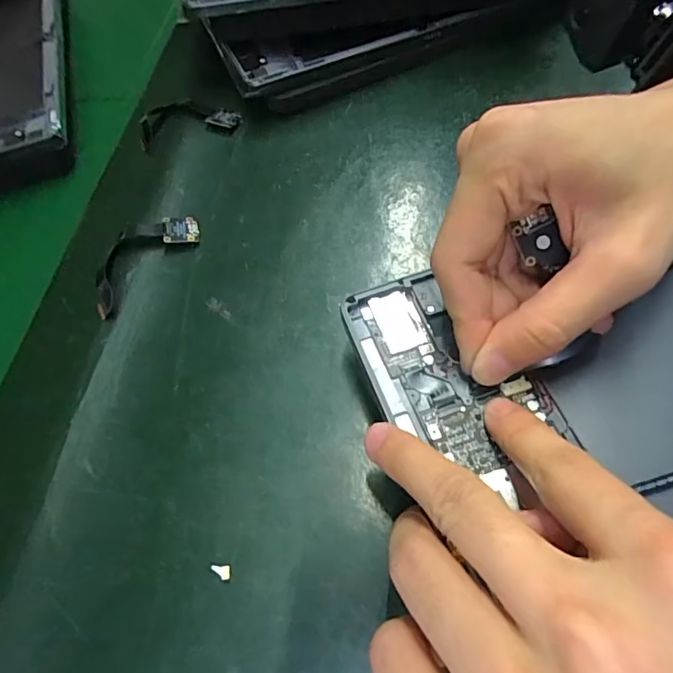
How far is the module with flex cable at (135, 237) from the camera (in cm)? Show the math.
Opposite edges: (96, 306), (198, 221)
Real span ≈ 7.2 cm
Apparent span = √((198 - 96)² + (306 - 221)²) = 133 px
Focal length ≈ 500 px
Depth = focal length · real span / apparent span = 500 · 7.2 / 133 = 27.1 cm
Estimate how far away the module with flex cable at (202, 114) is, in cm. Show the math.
Opposite edges: (140, 136), (242, 116)
Real span ≈ 6.7 cm
Apparent span = √((242 - 140)² + (136 - 116)²) = 104 px
Depth = focal length · real span / apparent span = 500 · 6.7 / 104 = 32.2 cm
